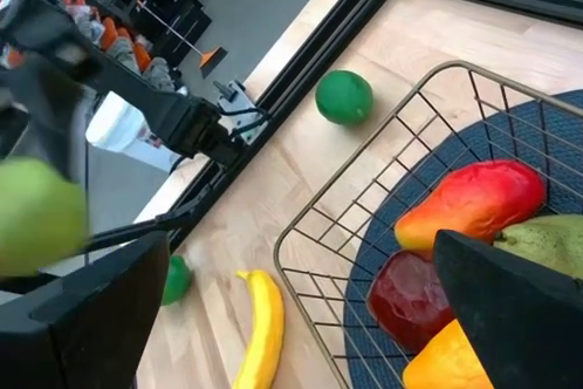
Input: Lateral offset, tool tip to the green pear at x=570, y=243? A rough figure will do.
Output: 18 cm right
Input: Lateral offset, tool tip to the green fruit at x=344, y=97? A rough figure will do.
Output: 9 cm right
Input: What is the depth value of the green fruit at x=344, y=97? A rough figure will do.
Output: approximately 46 cm
Input: Along the approach direction, how far must the gripper still advance to reach the green pear at x=570, y=243? A rough figure will do.
Output: approximately 11 cm
